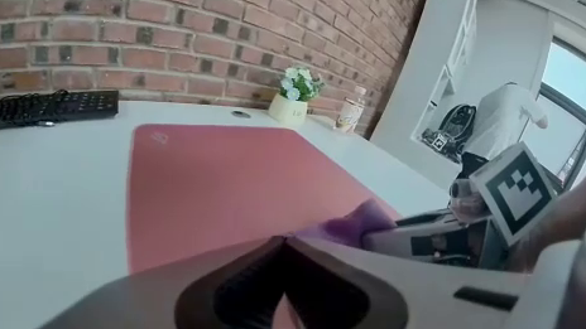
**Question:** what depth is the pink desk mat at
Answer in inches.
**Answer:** 9.1 in

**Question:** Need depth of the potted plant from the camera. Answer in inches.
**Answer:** 22.9 in

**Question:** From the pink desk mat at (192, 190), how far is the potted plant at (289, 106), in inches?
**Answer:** 16.5 in

